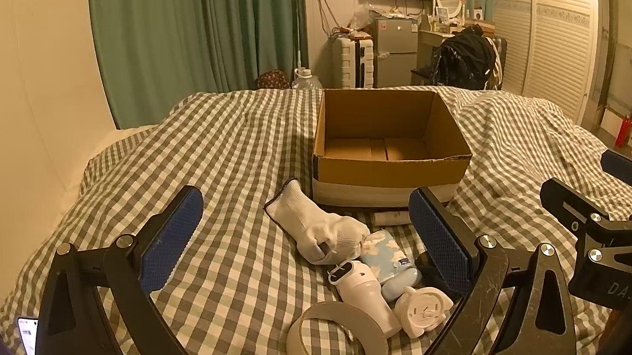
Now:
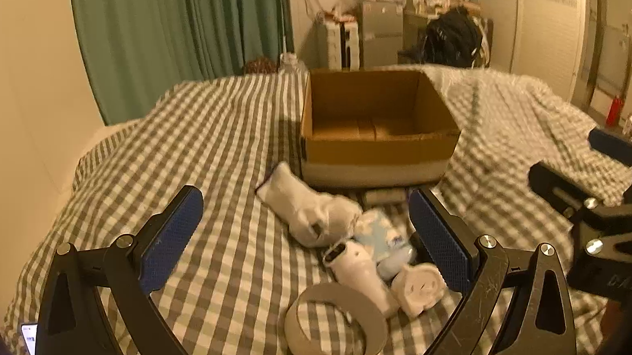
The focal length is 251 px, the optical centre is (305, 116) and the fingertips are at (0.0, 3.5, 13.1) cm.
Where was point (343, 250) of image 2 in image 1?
[349, 270]
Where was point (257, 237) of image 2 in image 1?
[265, 252]
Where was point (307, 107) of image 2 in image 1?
[320, 125]
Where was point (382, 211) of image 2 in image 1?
[390, 232]
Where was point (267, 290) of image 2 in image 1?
[271, 306]
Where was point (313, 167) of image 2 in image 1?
[323, 186]
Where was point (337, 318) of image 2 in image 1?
[339, 336]
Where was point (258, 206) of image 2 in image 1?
[267, 222]
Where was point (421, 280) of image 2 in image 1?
[424, 303]
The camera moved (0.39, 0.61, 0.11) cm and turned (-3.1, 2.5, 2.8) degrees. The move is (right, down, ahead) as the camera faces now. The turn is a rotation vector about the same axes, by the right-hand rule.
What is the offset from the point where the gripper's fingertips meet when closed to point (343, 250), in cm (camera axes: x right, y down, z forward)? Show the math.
In image 1: (349, 270)
Lens distortion: too large to triangulate
Estimated depth ≈ 23.2 cm
Right of the camera ≈ 4.0 cm
Down from the camera ≈ 13.9 cm
Offset = (right, down, depth) - fingertips = (4.0, 13.9, 23.2) - (0.0, 3.5, 13.1) = (4.0, 10.4, 10.1) cm
Between the fingers? no
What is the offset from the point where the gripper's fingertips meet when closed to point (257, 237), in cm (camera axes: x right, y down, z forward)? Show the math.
In image 1: (265, 252)
Lens distortion: too large to triangulate
Estimated depth ≈ 22.8 cm
Right of the camera ≈ -4.8 cm
Down from the camera ≈ 12.1 cm
Offset = (right, down, depth) - fingertips = (-4.8, 12.1, 22.8) - (0.0, 3.5, 13.1) = (-4.8, 8.6, 9.7) cm
Between the fingers? no
